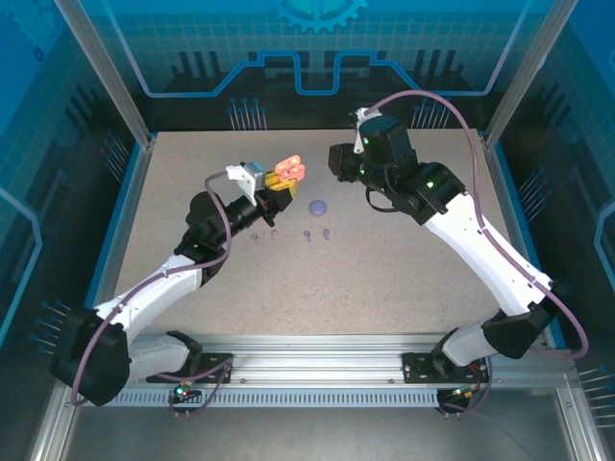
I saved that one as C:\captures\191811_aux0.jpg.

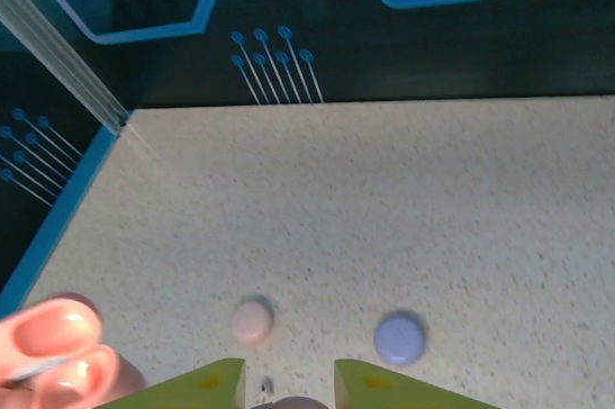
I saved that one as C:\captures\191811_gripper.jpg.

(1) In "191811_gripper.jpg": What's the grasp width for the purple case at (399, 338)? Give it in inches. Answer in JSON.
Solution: {"result_in": 1.9}
